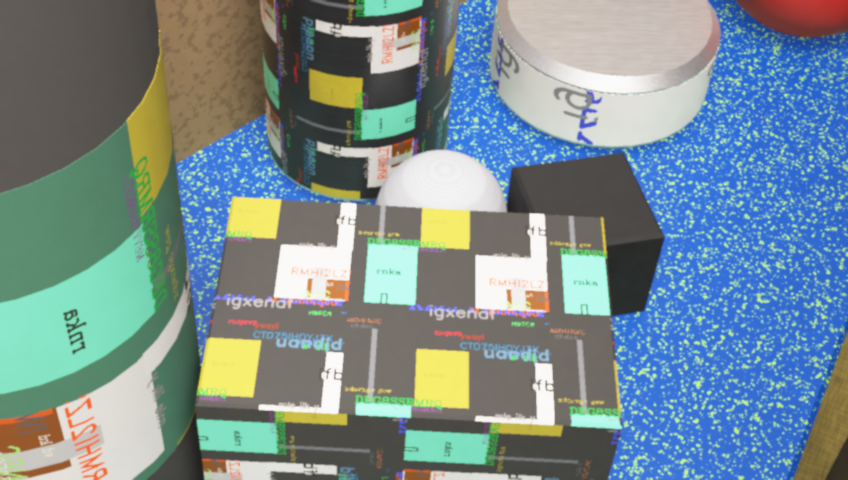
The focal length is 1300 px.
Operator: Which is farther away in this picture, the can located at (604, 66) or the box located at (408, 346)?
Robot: The can, by depth.
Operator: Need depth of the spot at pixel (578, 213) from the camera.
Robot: Roughly 40.9 cm.
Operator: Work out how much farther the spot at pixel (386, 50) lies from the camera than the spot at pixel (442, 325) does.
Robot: Close to 6.2 cm.
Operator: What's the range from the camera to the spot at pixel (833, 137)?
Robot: 49.8 cm from the camera.
